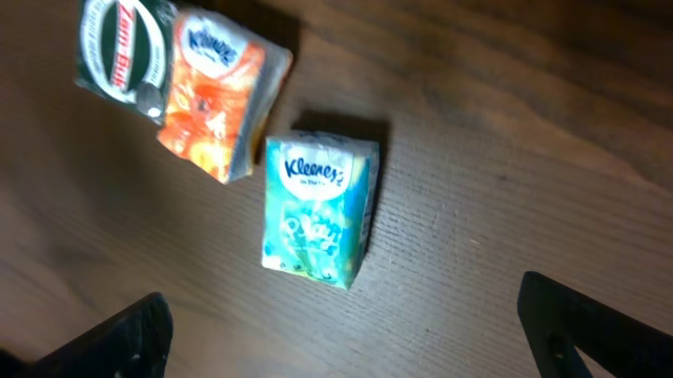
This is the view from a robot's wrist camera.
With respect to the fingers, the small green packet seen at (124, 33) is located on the left.
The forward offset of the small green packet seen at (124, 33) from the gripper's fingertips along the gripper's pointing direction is 118 mm.
